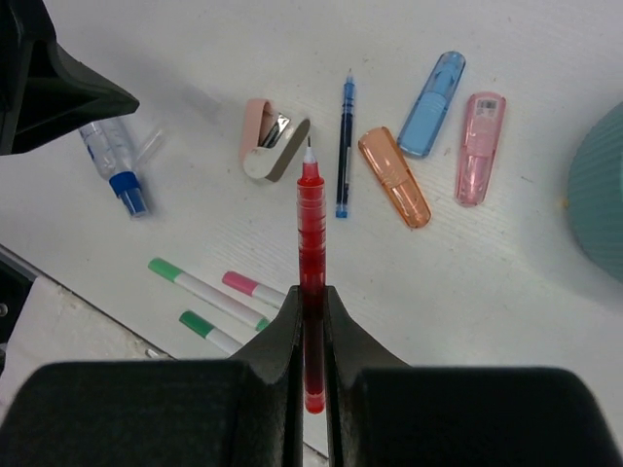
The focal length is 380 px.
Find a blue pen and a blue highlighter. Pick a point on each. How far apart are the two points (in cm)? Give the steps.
Blue pen: pixel (348, 87), depth: about 31.2 cm
Blue highlighter: pixel (419, 133), depth: about 29.3 cm
Gap across the image: about 6.8 cm
Depth gap = 31.2 - 29.3 = 1.9 cm
Total distance = sqrt(gap across the image^2 + depth gap^2) = sqrt(6.8^2 + 1.9^2) = 7.1 cm
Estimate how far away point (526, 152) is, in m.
0.289
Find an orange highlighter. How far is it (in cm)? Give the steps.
Location: (380, 148)
Opposite edges: (369, 132), (426, 223)
Size in the image = sqrt((426 - 369)^2 + (223 - 132)^2) = 107 px
True size: about 8.5 cm
Distance = focal length * true size / size in the image = 380 * 8.5 / 107 = 30.2 cm
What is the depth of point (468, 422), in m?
0.030
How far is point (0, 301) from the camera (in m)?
0.371
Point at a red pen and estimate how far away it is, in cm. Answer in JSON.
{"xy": [310, 185], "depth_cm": 12.0}
